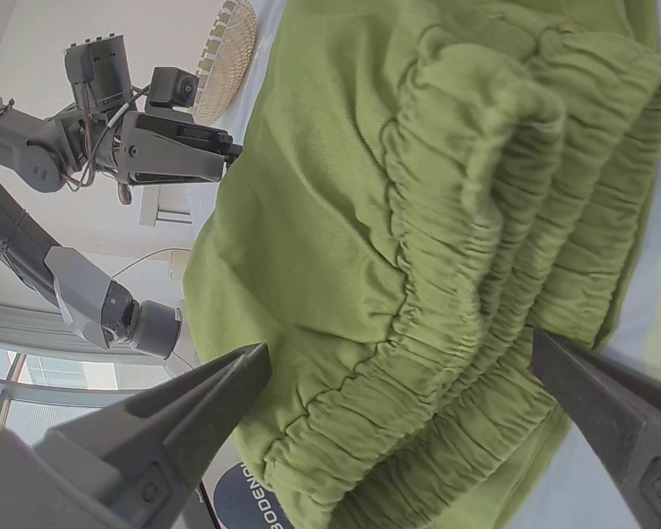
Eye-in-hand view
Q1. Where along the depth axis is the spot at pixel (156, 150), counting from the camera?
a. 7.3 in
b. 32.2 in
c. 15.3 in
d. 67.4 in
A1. a.

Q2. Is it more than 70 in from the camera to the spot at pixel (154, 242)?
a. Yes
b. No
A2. a.

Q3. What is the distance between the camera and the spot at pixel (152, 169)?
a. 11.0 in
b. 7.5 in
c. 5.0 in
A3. b.

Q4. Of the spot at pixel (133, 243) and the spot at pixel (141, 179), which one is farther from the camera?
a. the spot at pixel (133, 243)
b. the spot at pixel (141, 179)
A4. a.

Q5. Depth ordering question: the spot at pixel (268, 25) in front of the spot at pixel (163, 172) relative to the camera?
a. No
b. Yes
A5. a.

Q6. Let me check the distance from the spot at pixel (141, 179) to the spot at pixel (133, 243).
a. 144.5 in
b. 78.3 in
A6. a.

